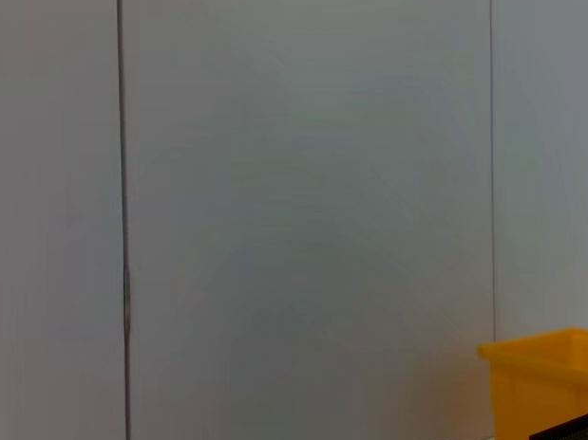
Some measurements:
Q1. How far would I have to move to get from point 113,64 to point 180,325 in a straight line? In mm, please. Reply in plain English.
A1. Measured in 3D, the distance from point 113,64 to point 180,325 is 188mm.

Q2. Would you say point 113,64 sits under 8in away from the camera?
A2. no

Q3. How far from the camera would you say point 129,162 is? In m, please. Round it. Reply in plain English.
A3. The camera sees point 129,162 at a depth of 0.39m.

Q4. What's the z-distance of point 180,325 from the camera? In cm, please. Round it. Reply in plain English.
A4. Seen from the camera, point 180,325 lies at a depth of 42cm.

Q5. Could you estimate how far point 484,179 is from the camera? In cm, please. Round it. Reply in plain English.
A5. In this image, the depth of point 484,179 is roughly 61cm.

